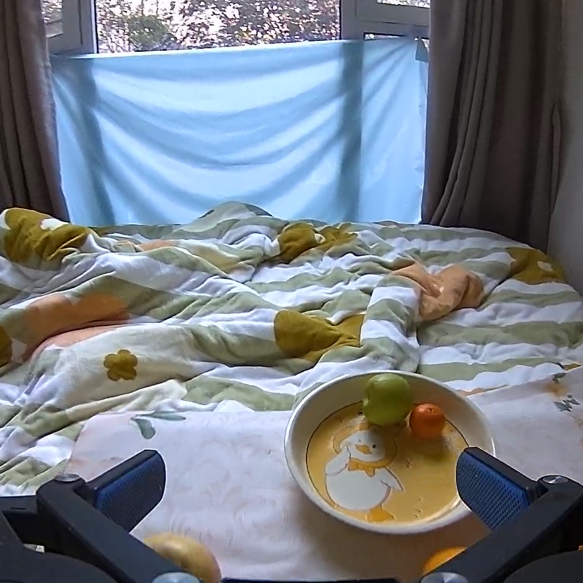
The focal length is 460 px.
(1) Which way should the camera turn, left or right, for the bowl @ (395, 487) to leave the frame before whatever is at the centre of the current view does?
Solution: left
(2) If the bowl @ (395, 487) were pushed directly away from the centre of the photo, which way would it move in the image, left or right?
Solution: right
